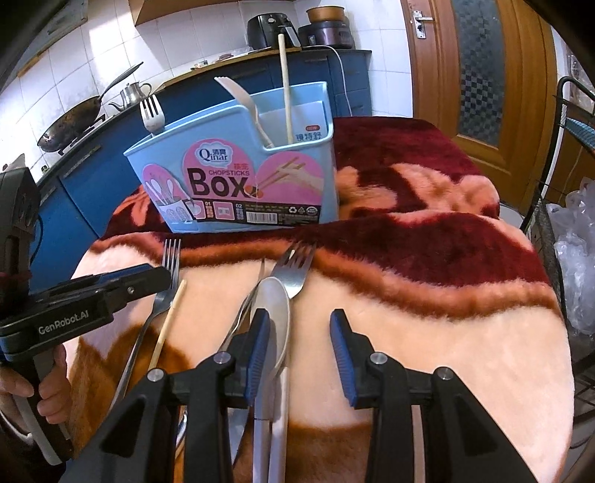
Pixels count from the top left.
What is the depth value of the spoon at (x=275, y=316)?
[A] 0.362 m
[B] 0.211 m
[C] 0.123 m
C

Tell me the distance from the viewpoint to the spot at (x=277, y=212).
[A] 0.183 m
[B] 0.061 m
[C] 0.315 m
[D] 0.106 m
A

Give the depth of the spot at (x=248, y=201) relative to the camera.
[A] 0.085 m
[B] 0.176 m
B

